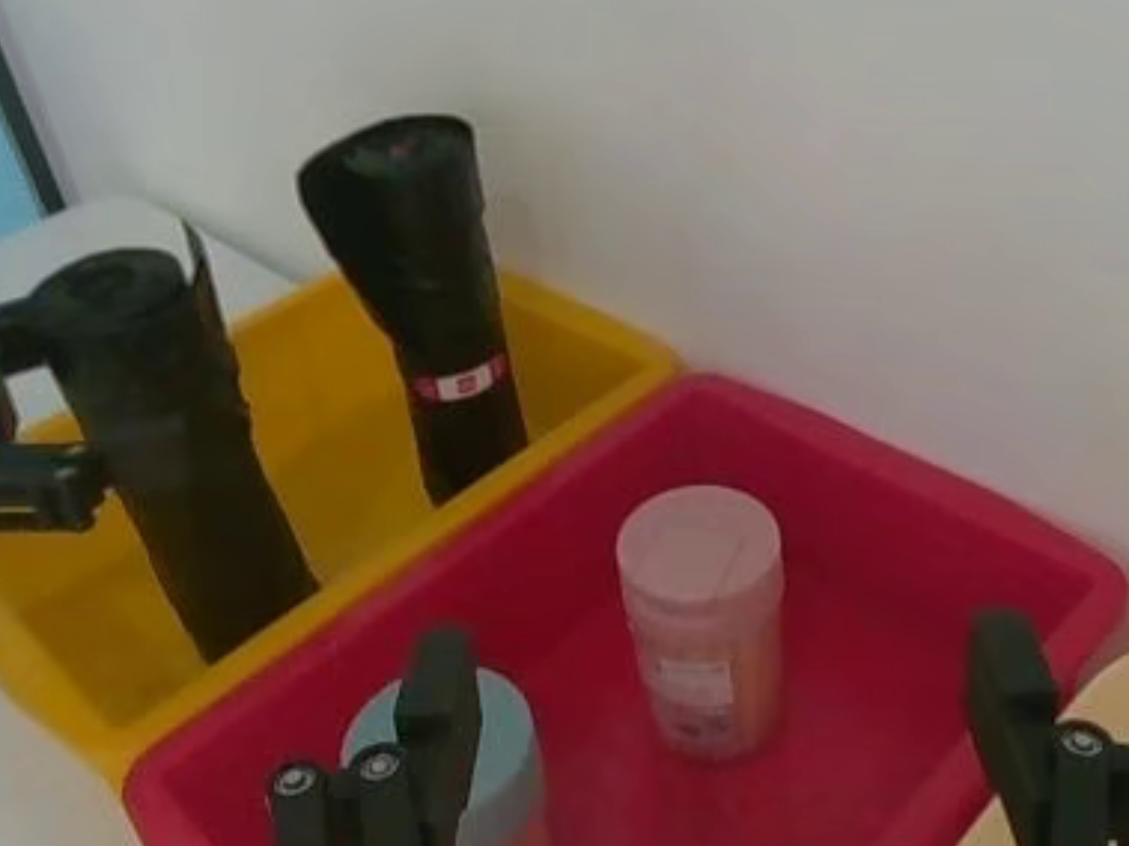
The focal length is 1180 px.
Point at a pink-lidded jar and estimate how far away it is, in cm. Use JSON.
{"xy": [701, 555], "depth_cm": 34.5}
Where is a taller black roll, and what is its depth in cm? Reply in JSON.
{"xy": [394, 198], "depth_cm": 38.5}
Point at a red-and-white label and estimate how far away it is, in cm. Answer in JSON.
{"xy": [454, 385], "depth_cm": 43.4}
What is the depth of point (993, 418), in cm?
36.6
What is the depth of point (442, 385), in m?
0.433
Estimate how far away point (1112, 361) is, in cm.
32.7
